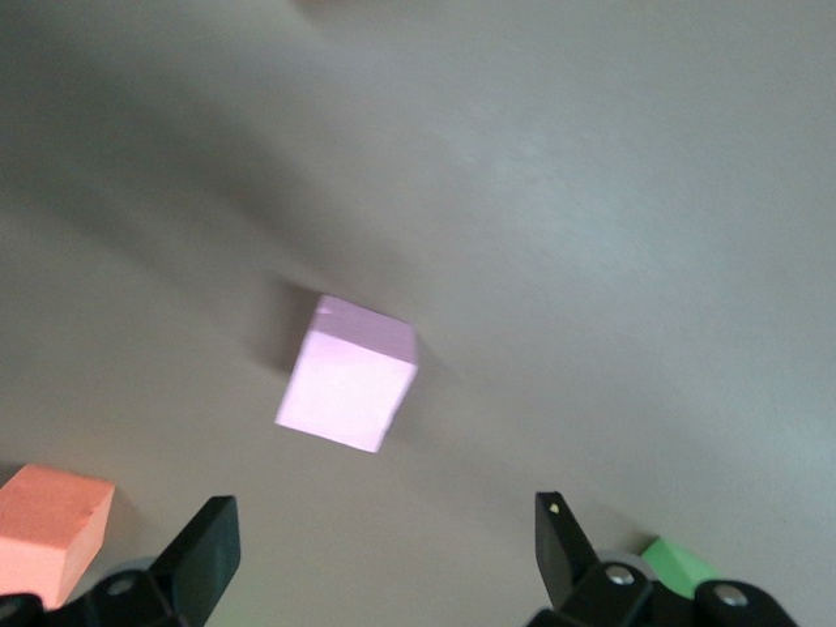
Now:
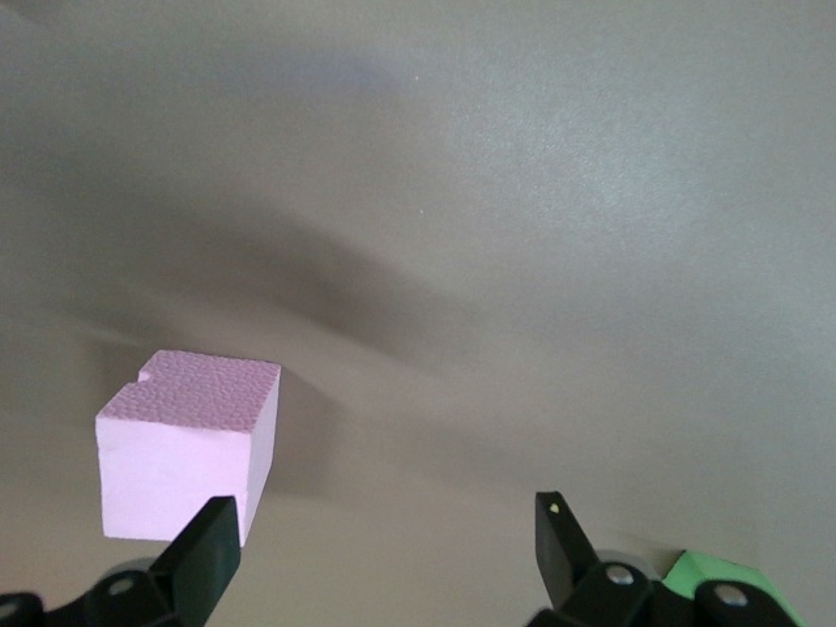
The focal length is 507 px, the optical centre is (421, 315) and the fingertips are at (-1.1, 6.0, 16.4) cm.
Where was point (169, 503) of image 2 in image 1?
[334, 407]
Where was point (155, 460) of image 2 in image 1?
[339, 371]
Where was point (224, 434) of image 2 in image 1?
[392, 361]
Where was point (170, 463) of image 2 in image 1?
[349, 375]
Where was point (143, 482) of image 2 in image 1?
[323, 386]
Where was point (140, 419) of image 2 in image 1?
[338, 338]
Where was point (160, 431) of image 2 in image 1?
[350, 349]
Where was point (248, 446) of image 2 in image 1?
[406, 373]
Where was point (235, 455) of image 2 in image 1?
[394, 379]
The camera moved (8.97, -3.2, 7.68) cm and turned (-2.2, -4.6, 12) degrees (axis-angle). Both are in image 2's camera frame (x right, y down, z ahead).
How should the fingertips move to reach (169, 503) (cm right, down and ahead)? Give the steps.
Match in image 1: (334, 407)
Lens distortion: small
Without the rotation = (334, 407) rotated by (2.2, 4.6, -12) degrees = (394, 398)
Shift in x = 394 - 169 = 225 px
Pixels from centre = 394 - 421 = -27 px
Depth = (focal length * move right - pixels from centre * move ahead) / shift = (507 * 8.97 - (-27) * 7.68) / 225 = (4547.79 - (-207.36)) / 225 = 4755.15 / 225 = 21.1 cm
Right of the camera: about -10.6 cm
Down from the camera: about 8.0 cm
Offset = (right, down, depth) - fingertips = (-10.6, 8.0, 21.1) - (-1.1, 6.0, 16.4) = (-9.5, 2.0, 4.7) cm
Is that point where the fingertips would close? no
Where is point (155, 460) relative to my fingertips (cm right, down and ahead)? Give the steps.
Match in image 1: (339, 371)
Lens distortion: small
Without the rotation = (339, 371) rotated by (2.2, 4.6, -12) degrees = (391, 362)
Shift in x = 391 - 155 = 236 px
Pixels from centre = 391 - 421 = -30 px
Depth = (focal length * move right - pixels from centre * move ahead) / shift = (507 * 8.97 - (-30) * 7.68) / 236 = (4547.79 - (-230.4)) / 236 = 4778.19 / 236 = 20.2 cm
Right of the camera = (x - centre x) * depth / focal length = (155 - 421) * 20.2 / 507 = -10.6 cm
Down from the camera = (y - centre y) * depth / focal length = (460 - 315) * 20.2 / 507 = 5.8 cm
Offset = (right, down, depth) - fingertips = (-10.6, 5.8, 20.2) - (-1.1, 6.0, 16.4) = (-9.5, -0.2, 3.8) cm
Is that point where the fingertips would close? no
